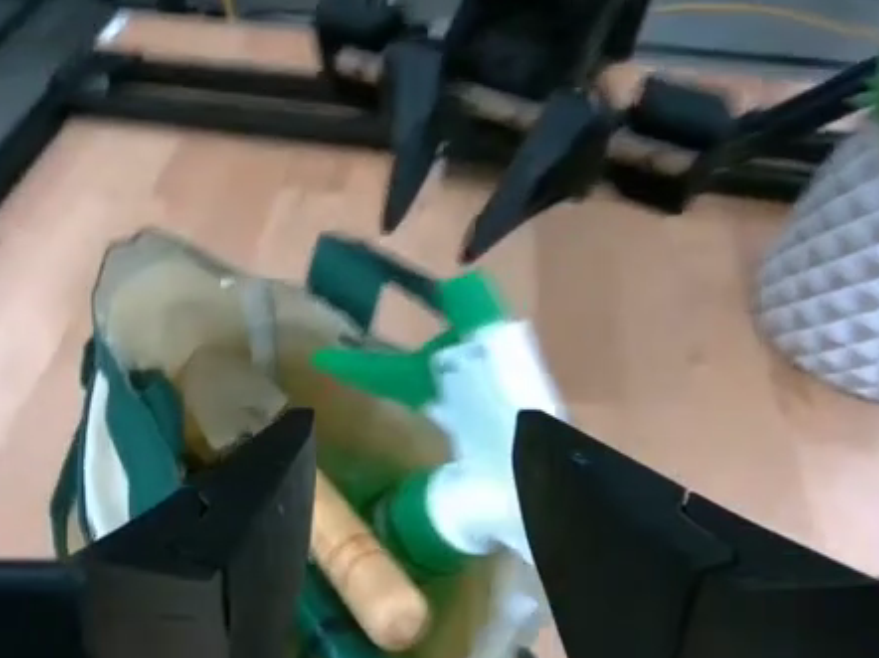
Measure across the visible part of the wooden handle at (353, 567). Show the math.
True span ~ 1.6 cm
Endpoints: (332, 584), (381, 546)
Span in pixels = sqrt((381 - 332)**2 + (584 - 546)**2) = 62 px
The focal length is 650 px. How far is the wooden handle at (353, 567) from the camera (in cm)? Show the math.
Distance = focal length * true span / span in pixels = 650 * 1.6 / 62 = 16.8 cm
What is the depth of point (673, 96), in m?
0.255
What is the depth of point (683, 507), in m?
0.070
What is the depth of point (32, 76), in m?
2.132
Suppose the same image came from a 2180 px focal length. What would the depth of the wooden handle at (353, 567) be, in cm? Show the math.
Distance = focal length * true span / span in pixels = 2180 * 1.6 / 62 = 56.3 cm
